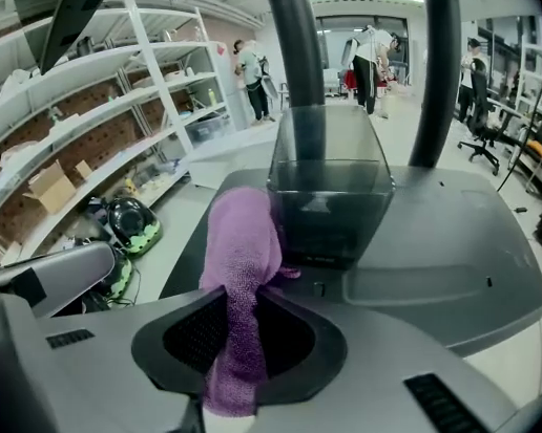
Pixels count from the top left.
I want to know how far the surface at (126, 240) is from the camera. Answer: approximately 0.813m
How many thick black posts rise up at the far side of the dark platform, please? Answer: Two posts.
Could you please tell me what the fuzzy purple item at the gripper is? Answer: It is a soft cloth that looks like a small towel.
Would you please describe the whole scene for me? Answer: A purple cloth is at the gripper in the foreground, beside a smoky see-through container on a dark platform. White shelves holding assorted items, including an open cardboard box, line the left side. People are standing in the bright room behind, and there is an office chair on the right.
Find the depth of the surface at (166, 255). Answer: approximately 0.928m
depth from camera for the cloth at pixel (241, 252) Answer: approximately 0.100m
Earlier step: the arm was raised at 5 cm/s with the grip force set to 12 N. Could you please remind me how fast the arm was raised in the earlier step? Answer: The arm was raised at 5 cm/s.
